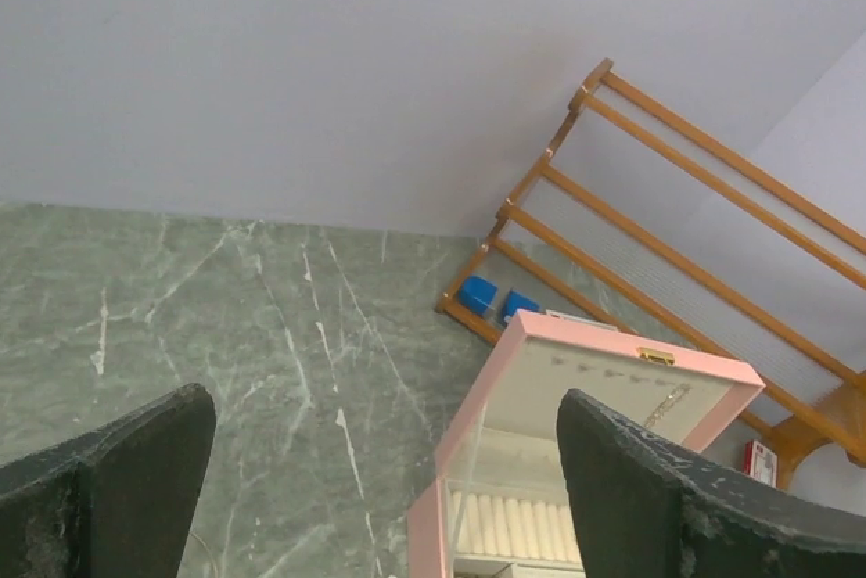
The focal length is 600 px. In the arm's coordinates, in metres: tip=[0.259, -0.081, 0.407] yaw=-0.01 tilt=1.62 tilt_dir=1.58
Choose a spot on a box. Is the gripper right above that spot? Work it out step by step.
Box: pixel (427, 544)
Going straight down, the gripper lands: below the image
Gap right in the image: about 0.158 m
Gap up in the image: about 0.121 m
Image right, in the arm's axes = (cos(yaw), sin(yaw)) = (cos(-0.01), sin(-0.01)) = (1.000, -0.010)
Image up, in the arm's axes = (-sin(yaw), cos(yaw)) = (0.010, 1.000)
Move = gap right * image right + gap up * image up = 0.158 * (1.000, -0.010) + 0.121 * (0.010, 1.000) = (0.159, 0.119) m
Target = tip + move = (0.259, -0.081) + (0.159, 0.119) = (0.418, 0.038) m
Length of the move = sqrt(0.159^2 + 0.119^2) = 0.199 m
Lined up (within 0.02 m)? 0.199 >= 0.02, so no
